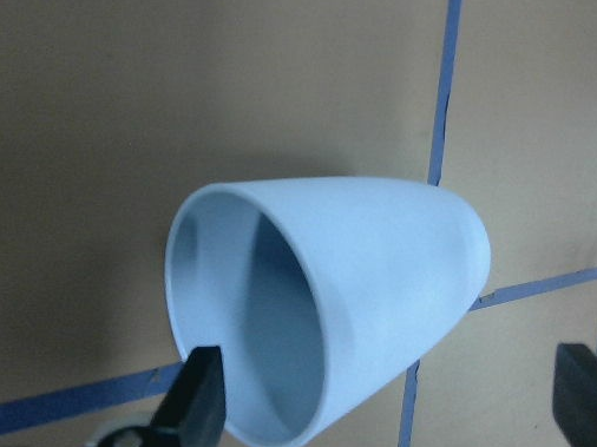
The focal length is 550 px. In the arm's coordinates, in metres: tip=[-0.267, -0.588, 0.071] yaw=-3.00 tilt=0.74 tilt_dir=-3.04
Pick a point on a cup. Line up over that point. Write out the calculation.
Cup: pixel (323, 282)
Going straight down, the gripper lands at: (384, 354)
Error right in the picture ≈ -0.021 m
Error up in the picture ≈ 0.027 m
Picture right, in the arm's axes = (cos(yaw), sin(yaw)) = (cos(-3.00), sin(-3.00)) = (-0.990, -0.141)
Picture up, in the arm's axes = (-sin(yaw), cos(yaw)) = (0.141, -0.990)
Move = error right × picture right + error up × picture up = -0.021 × (-0.990, -0.141) + 0.027 × (0.141, -0.990) = (0.025, -0.024) m
Target = tip + move = (-0.267, -0.588) + (0.025, -0.024) = (-0.242, -0.612) m
Length of the move = √(0.025² + (-0.024)²) = 0.035 m
Lined up before the move (within 0.02 m)? 0.035 ≥ 0.02, so no
